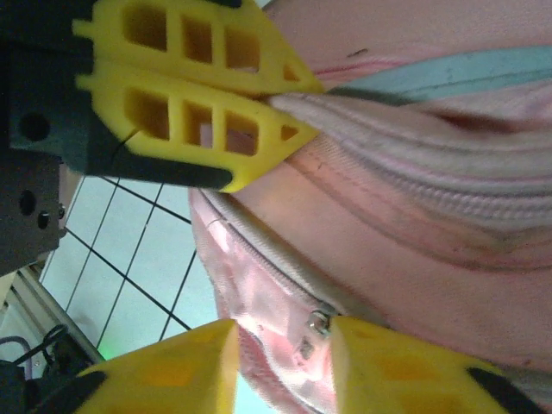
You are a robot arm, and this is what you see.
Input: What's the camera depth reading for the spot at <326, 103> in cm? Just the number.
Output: 8.8
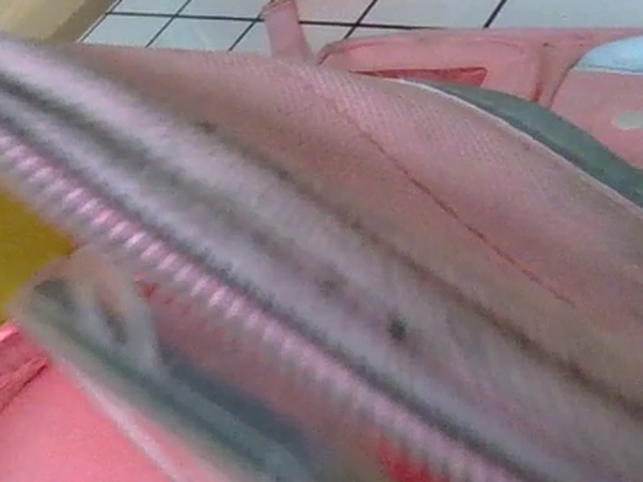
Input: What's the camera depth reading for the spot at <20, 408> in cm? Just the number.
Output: 17.0
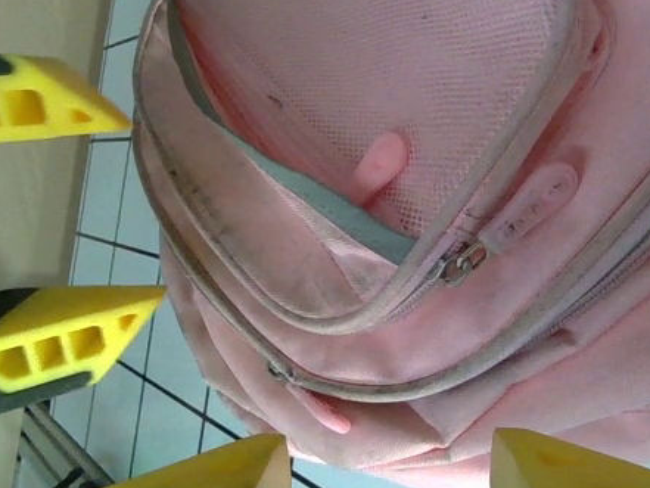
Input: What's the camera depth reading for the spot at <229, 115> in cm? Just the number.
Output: 22.6
